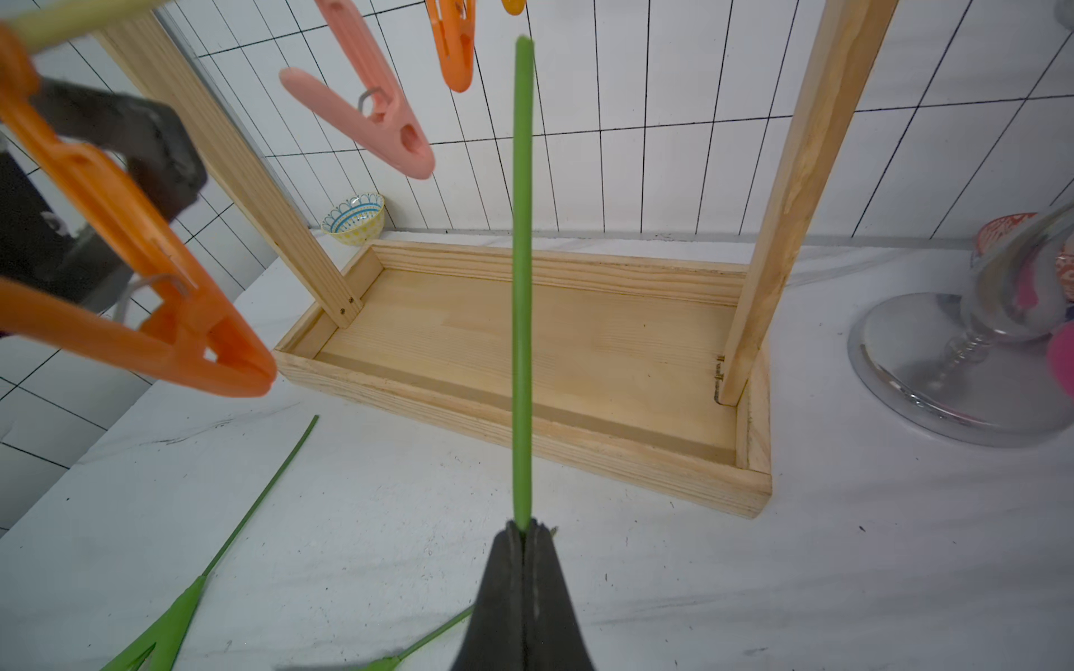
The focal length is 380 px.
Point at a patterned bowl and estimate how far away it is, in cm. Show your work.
Position in the image: (352, 222)
Opposite edges: (329, 234), (383, 208)
Size in pixels = sqrt((383 - 329)^2 + (234 - 208)^2) = 60 px
Real size: about 10.9 cm
Depth = focal length * real size / size in pixels = 380 * 10.9 / 60 = 69.0 cm
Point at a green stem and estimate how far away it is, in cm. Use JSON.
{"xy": [210, 567], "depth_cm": 38.4}
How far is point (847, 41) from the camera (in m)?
0.160
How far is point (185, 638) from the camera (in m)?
0.349
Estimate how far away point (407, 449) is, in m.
0.422
